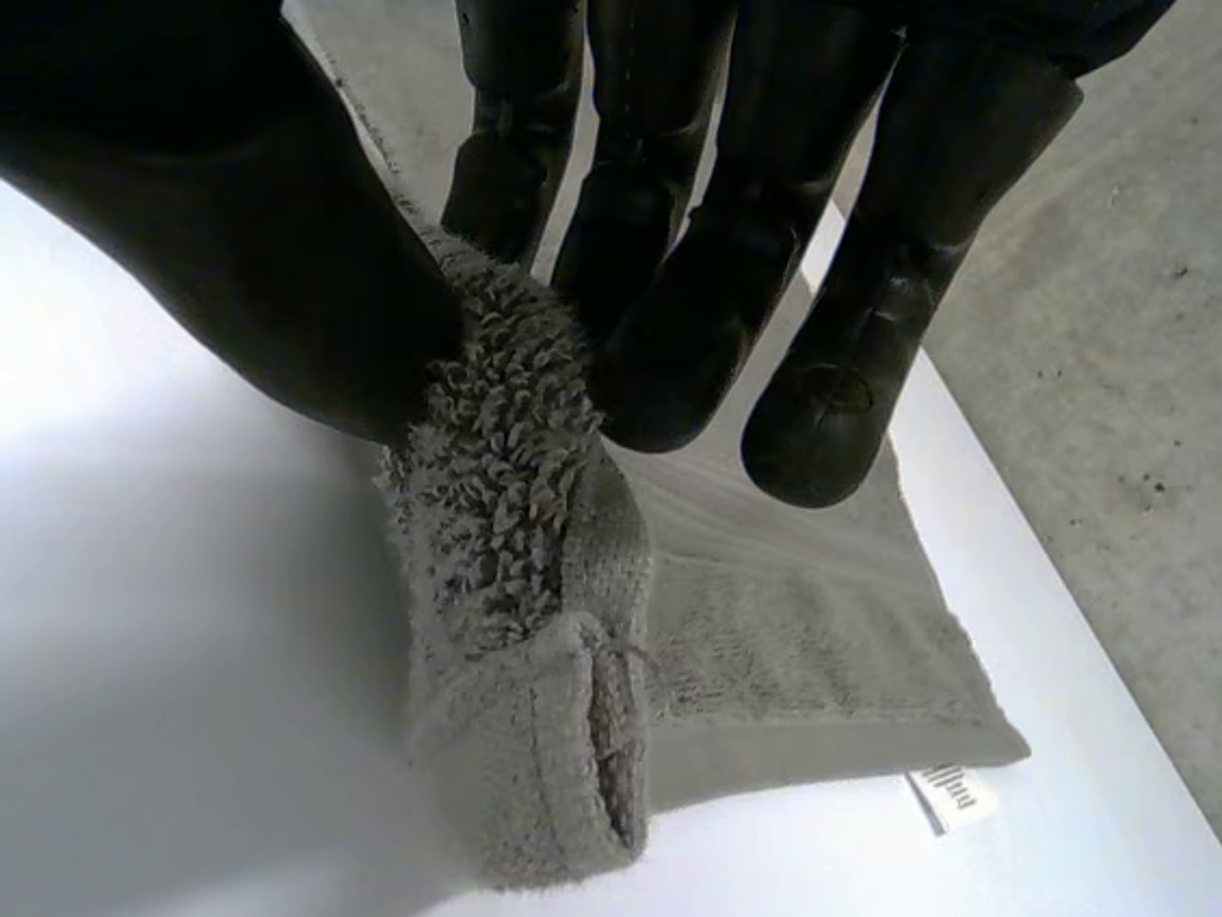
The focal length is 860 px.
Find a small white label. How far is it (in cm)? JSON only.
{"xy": [952, 794], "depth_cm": 32.4}
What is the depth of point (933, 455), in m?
0.52
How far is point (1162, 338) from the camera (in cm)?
53.8
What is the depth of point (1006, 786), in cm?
36.1
